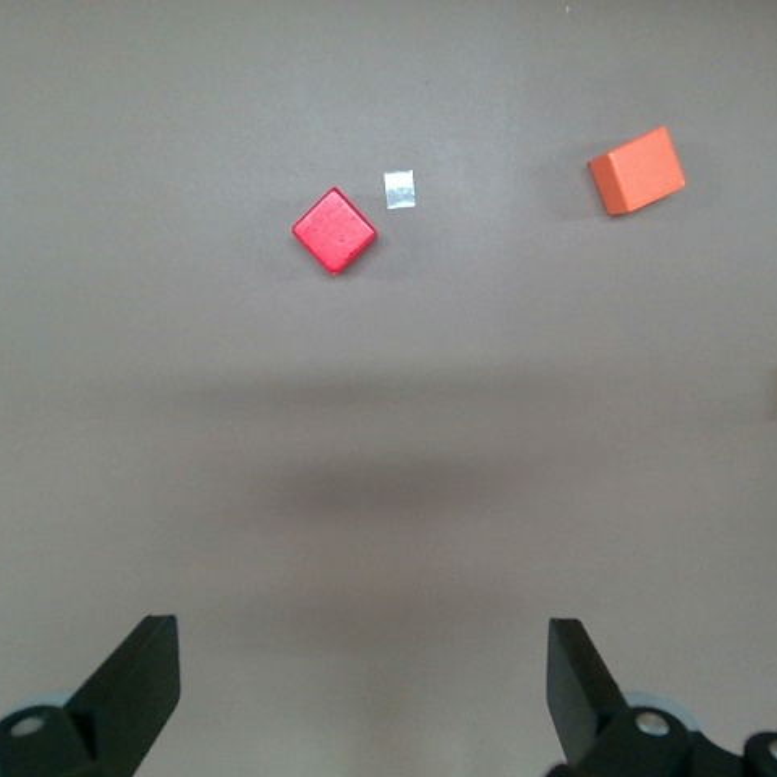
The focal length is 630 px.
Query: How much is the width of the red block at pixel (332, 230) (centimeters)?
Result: Around 5.1 centimeters.
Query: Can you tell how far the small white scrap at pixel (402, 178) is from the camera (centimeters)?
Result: Around 52.4 centimeters.
